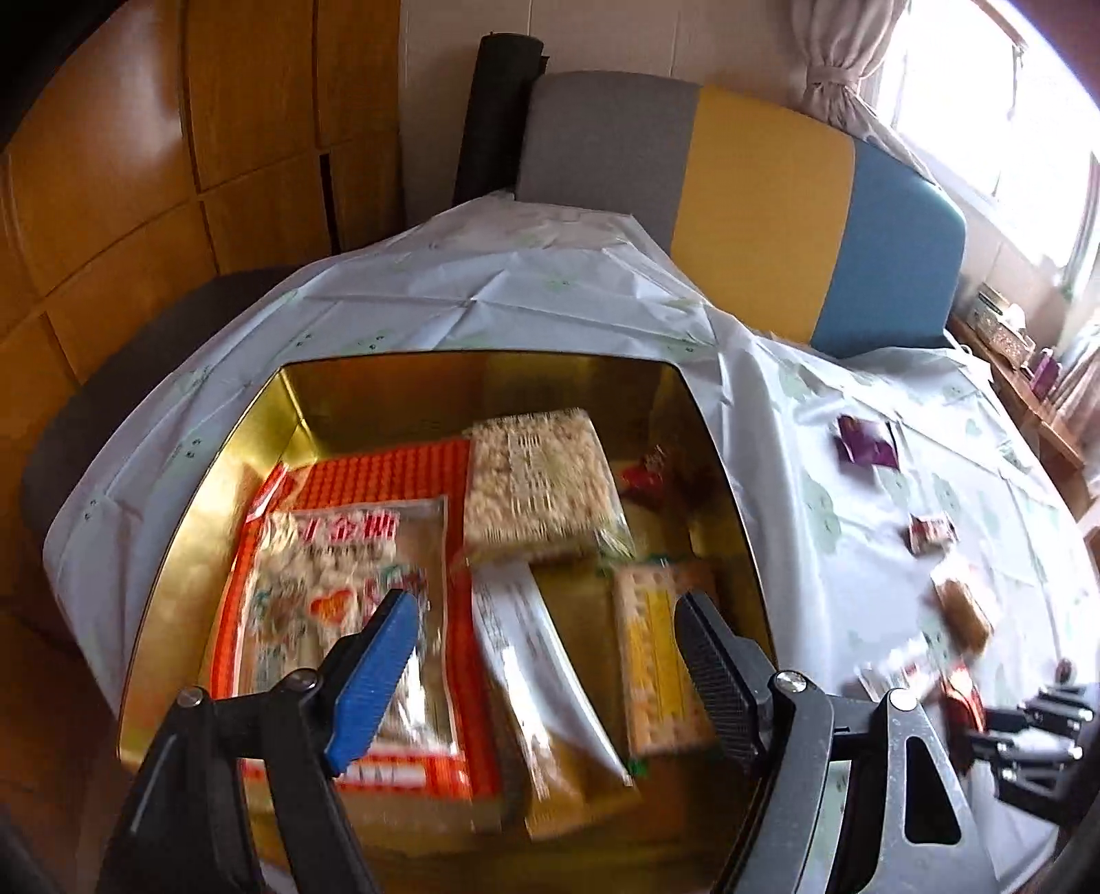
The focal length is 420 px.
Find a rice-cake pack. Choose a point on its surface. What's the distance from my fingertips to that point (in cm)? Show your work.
Where the fingertips would meet: pixel (545, 590), depth ≈ 13.1 cm
Rice-cake pack: pixel (544, 481), depth ≈ 21.5 cm
Forward = object depth − fingertip depth = 21.5 − 13.1 = 8.4 cm
Right of the fingertips ≈ -0.1 cm
Down from the fingertips ≈ -3.4 cm
Straight-line distance = √(forward² + right² + down²) = √(8.4² + (-0.1)² + (-3.4)²) = 9.1 cm
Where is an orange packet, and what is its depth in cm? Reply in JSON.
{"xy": [358, 551], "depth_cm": 20.3}
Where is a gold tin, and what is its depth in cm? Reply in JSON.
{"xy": [207, 551], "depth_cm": 18.0}
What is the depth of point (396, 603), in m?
0.102
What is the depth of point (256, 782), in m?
0.118
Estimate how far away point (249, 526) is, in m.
0.210
